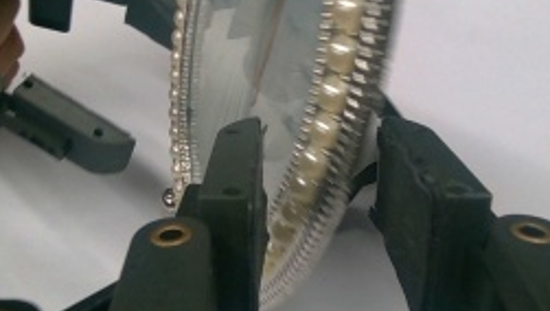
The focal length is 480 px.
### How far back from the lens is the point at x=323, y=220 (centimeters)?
Roughly 9.4 centimeters.

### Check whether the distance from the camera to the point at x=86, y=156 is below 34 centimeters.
Yes.

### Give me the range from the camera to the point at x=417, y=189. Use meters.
Roughly 0.078 meters.

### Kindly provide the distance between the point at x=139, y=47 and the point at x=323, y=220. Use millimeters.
Roughly 251 millimeters.

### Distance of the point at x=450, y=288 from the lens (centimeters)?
Roughly 7.6 centimeters.

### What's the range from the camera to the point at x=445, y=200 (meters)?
Roughly 0.071 meters.

